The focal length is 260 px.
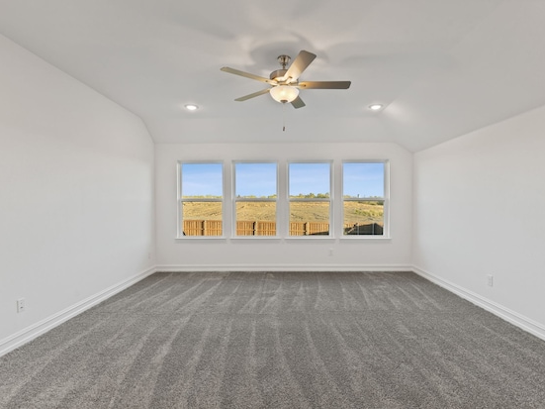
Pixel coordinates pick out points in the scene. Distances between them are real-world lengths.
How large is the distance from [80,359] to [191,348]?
836 mm

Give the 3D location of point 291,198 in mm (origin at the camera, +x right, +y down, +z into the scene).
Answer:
(367, -114, 4903)

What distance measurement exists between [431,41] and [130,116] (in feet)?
13.0

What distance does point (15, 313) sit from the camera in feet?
7.65

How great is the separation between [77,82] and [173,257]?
3.02 metres

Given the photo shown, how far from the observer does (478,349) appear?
85.0 inches

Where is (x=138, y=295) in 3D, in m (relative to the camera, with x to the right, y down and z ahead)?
(-1.79, 1.23, 3.59)

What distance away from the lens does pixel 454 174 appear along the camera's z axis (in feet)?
11.7

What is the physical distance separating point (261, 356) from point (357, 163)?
3.76 metres

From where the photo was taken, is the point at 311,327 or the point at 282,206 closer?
the point at 311,327

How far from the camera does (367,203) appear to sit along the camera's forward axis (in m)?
4.83

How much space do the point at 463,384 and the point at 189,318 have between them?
2481mm

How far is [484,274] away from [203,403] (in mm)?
3300

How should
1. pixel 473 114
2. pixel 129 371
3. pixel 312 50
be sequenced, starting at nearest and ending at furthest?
pixel 129 371, pixel 312 50, pixel 473 114

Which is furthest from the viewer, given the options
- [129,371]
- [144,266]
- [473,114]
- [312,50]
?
[144,266]

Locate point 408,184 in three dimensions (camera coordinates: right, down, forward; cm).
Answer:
(250, -37, 469)

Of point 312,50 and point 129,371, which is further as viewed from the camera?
point 312,50

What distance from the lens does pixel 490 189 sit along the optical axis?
9.64ft

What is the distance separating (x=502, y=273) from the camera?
9.06 ft

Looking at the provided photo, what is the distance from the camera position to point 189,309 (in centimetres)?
310

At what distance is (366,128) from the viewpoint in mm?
4415

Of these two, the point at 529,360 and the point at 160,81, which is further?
the point at 160,81

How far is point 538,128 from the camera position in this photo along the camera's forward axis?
7.81ft
